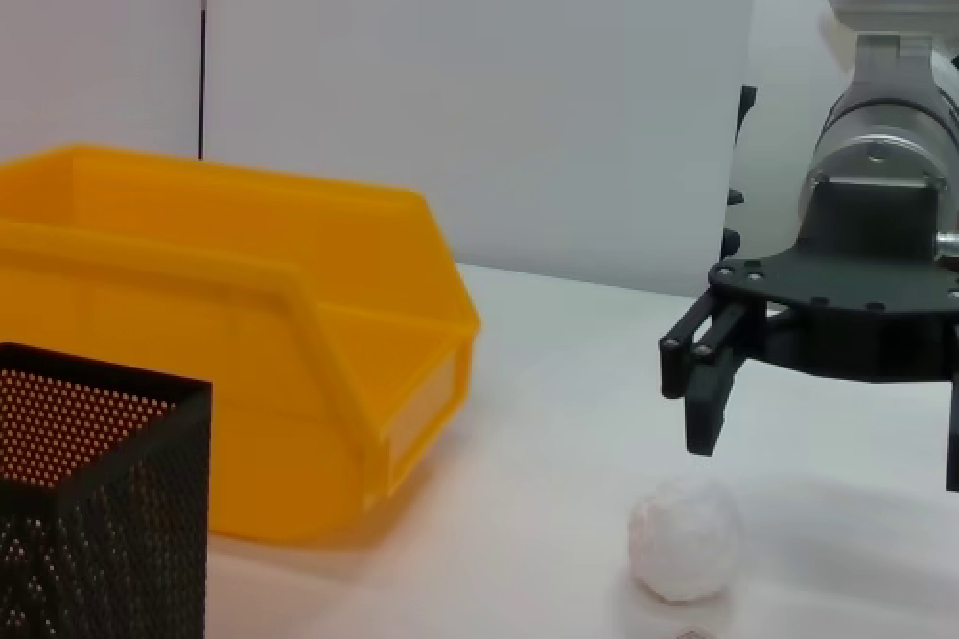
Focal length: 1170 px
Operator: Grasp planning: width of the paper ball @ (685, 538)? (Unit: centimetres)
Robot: 4.4 cm.
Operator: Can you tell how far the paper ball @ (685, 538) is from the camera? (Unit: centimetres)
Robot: 46.9 cm.
